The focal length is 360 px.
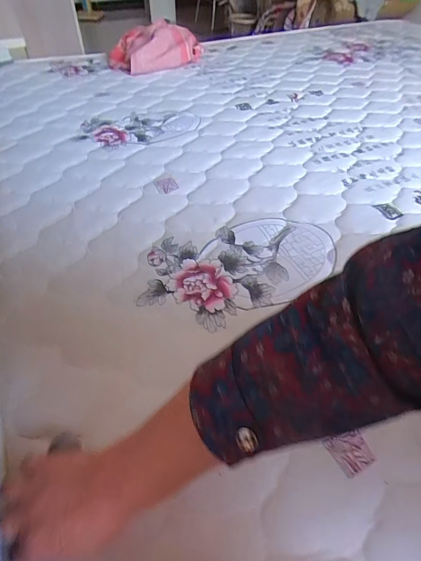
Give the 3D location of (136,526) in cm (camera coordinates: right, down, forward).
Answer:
(-7.2, 23.8, 34.3)

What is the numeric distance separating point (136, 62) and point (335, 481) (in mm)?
1369

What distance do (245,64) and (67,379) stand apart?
140.5 cm

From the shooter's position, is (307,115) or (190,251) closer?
(190,251)

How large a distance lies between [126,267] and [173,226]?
133 mm

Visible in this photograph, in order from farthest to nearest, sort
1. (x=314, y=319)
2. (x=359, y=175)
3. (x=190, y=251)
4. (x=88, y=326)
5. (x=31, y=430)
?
(x=359, y=175) → (x=190, y=251) → (x=88, y=326) → (x=31, y=430) → (x=314, y=319)

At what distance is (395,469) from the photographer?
15.44 inches

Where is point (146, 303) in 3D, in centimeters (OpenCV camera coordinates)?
(-9.9, 3.6, 55.0)

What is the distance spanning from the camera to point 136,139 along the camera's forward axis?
3.042 ft

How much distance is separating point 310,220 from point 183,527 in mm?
551

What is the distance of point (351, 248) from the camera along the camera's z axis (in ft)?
2.121

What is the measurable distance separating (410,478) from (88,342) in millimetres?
424

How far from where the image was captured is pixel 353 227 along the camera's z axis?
0.700 meters

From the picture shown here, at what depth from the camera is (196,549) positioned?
0.341 meters

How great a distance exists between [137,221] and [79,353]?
31.8 centimetres

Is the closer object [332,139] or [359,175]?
[359,175]

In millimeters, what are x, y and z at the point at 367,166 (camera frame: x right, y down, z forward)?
(380, -275, 860)

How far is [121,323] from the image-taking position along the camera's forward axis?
0.523 metres

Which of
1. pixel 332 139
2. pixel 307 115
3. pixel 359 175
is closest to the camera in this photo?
pixel 359 175

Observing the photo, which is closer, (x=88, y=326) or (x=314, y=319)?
(x=314, y=319)

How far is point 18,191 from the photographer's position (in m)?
0.779

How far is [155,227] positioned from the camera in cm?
69.3

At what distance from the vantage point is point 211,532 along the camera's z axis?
1.159 ft
